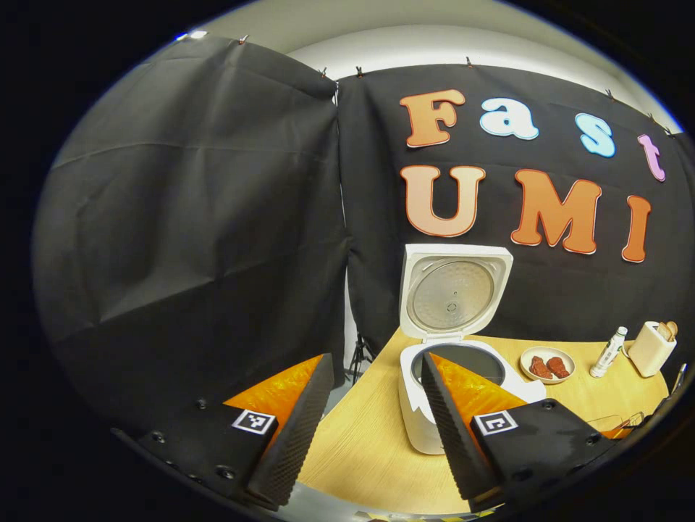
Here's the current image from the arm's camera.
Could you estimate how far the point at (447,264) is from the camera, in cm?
39.1 cm
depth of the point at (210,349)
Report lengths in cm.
51.7 cm
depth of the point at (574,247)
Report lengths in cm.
51.0 cm
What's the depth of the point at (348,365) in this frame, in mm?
1281 mm
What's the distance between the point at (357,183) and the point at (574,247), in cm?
90.5 cm
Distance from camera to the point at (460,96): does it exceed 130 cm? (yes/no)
no
